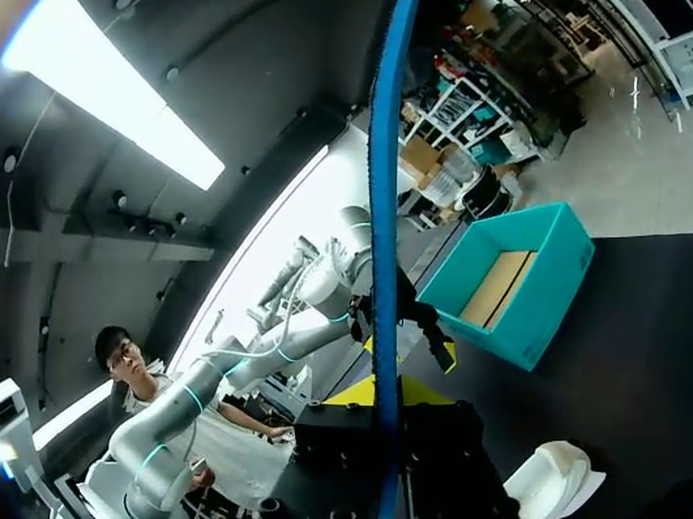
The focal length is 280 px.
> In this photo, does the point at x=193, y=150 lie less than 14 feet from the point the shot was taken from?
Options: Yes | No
Yes
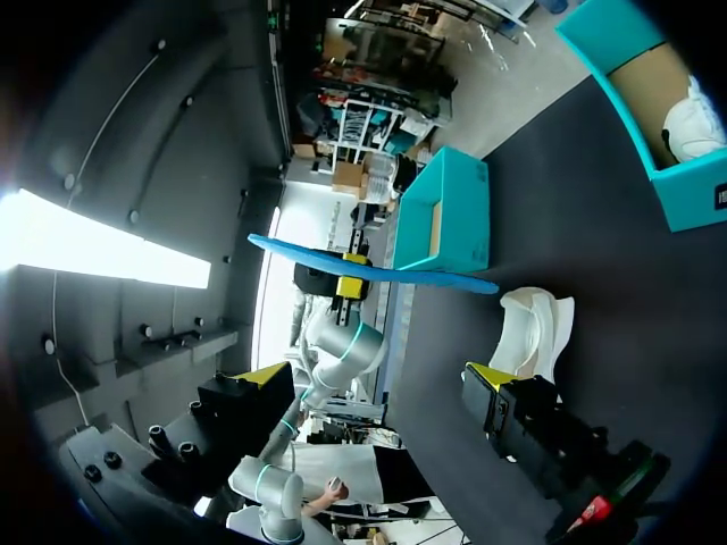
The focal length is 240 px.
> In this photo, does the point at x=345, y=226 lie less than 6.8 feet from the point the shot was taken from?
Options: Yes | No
No
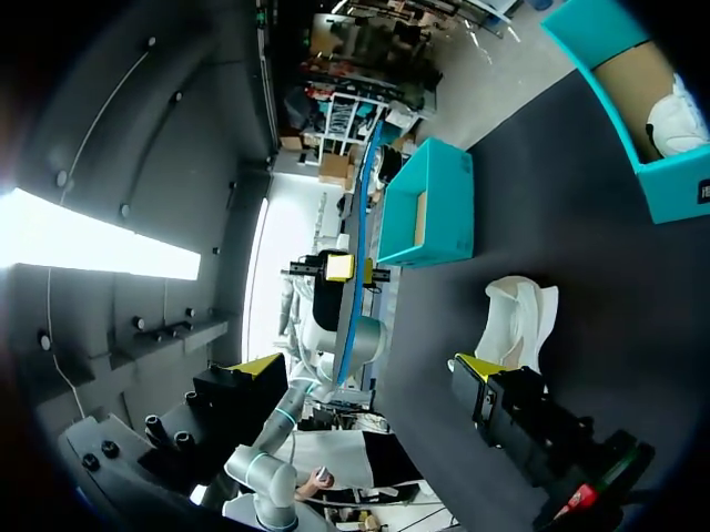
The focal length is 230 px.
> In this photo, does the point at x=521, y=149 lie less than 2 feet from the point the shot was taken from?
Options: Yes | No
Yes
